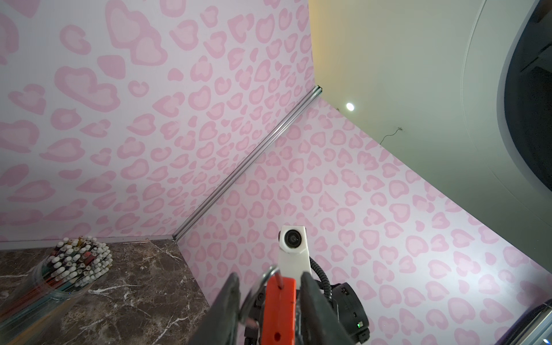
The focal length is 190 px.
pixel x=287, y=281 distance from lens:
0.139 metres
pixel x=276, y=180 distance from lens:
0.889 metres
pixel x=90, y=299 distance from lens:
0.464 metres
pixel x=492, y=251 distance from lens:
0.651 metres
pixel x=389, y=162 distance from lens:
0.799 metres
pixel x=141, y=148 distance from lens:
0.523 metres
